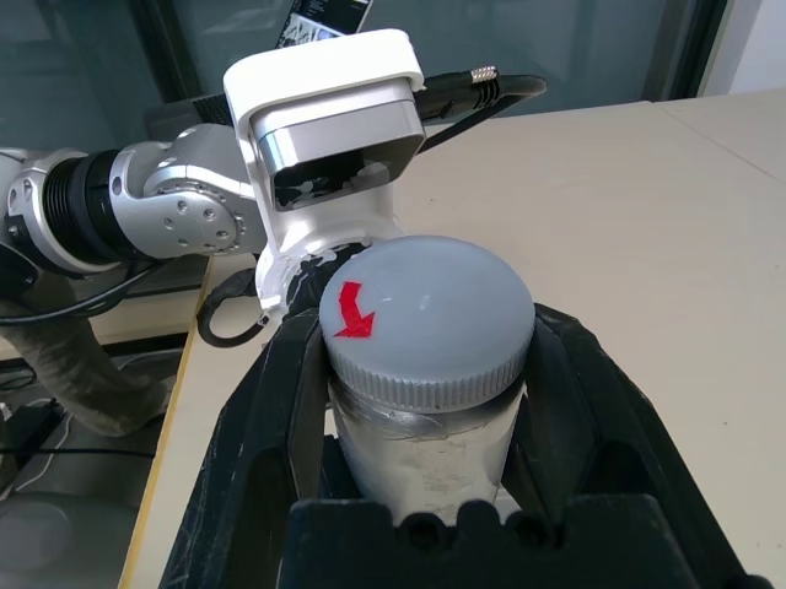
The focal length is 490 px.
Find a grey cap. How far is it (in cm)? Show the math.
Position in the image: (426, 318)
Opposite edges: (321, 325), (533, 325)
Span in the image = 533 - 321 = 212 px
Physical span ~ 4.8 cm
Distance = focal length * physical span / span in the image = 490 * 4.8 / 212 = 11.1 cm
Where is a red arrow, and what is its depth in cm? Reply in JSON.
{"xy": [359, 325], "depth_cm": 11.0}
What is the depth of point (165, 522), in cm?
26.8
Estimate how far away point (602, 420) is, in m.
0.083
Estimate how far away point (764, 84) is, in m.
1.287
